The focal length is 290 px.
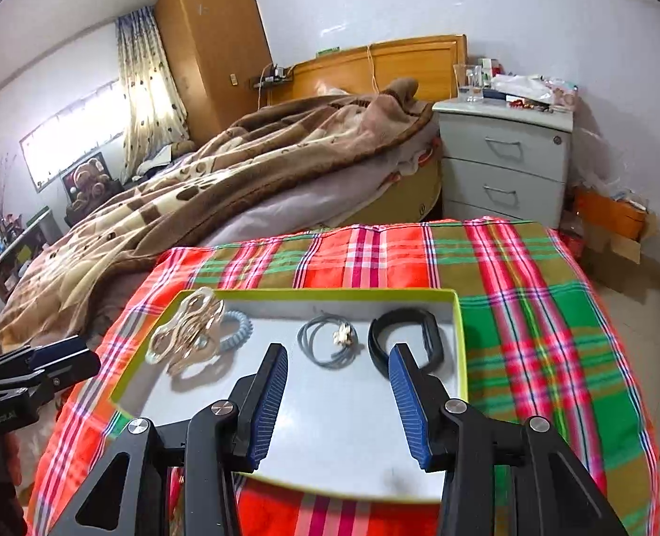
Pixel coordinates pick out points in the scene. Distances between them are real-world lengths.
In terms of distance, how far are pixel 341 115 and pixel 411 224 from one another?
81.3 cm

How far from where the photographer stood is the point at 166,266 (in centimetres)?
40.6

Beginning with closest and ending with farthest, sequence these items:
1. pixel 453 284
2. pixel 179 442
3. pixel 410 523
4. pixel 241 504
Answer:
1. pixel 179 442
2. pixel 410 523
3. pixel 241 504
4. pixel 453 284

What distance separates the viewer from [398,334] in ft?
0.74

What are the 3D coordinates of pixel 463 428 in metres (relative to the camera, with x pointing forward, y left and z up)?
(0.063, -0.036, -0.043)

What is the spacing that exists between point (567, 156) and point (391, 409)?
745 mm

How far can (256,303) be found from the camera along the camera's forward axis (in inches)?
10.60

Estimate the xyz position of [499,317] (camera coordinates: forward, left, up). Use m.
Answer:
(0.212, -0.142, -0.040)

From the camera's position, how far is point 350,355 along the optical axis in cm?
21.9

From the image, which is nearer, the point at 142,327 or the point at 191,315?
the point at 191,315

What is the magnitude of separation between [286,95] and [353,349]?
1927 millimetres

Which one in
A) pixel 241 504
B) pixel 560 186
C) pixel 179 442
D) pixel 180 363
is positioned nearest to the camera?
pixel 179 442

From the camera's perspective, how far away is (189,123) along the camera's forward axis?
82.49 inches

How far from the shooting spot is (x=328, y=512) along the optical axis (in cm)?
12.8

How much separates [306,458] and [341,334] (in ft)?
0.32

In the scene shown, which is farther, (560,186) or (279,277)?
(560,186)

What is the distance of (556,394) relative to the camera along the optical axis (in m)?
0.14

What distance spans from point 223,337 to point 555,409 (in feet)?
0.95

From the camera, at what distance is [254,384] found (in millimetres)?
88

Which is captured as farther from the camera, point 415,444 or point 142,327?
point 142,327

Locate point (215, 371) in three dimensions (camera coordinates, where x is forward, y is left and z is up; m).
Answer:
(0.233, 0.102, -0.091)

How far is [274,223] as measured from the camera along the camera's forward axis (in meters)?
0.57

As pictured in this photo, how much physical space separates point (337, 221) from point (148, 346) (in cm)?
50.5
